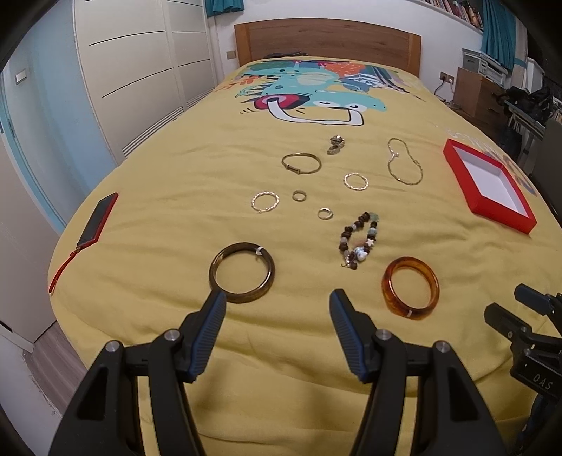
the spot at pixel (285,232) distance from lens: 0.270 metres.
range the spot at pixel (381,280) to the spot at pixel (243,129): 0.456 metres.
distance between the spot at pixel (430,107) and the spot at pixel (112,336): 1.261 metres.
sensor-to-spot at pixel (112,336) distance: 0.187 metres.
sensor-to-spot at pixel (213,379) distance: 0.128 metres.
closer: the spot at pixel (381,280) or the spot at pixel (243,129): The spot at pixel (381,280).
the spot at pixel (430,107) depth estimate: 0.676 metres.
